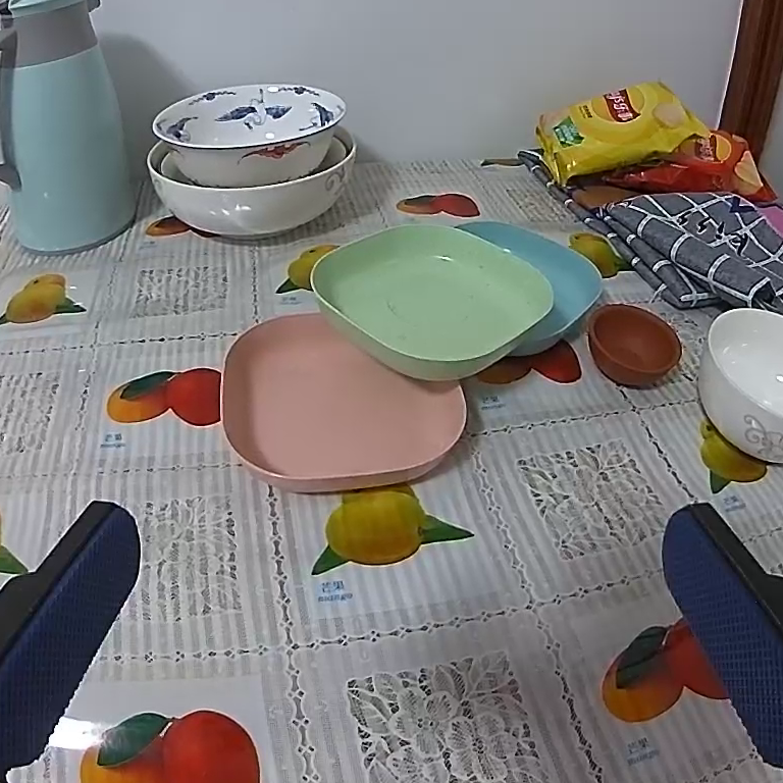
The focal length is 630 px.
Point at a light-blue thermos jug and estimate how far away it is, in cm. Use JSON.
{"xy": [64, 165], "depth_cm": 48.7}
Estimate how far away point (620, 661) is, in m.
0.269
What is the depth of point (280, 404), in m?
0.394
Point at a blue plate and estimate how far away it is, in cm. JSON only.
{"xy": [568, 271], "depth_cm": 50.6}
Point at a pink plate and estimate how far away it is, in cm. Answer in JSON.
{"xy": [313, 414], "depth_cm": 38.8}
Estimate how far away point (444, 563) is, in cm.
31.4
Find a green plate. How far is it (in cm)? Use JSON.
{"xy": [432, 299], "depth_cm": 44.0}
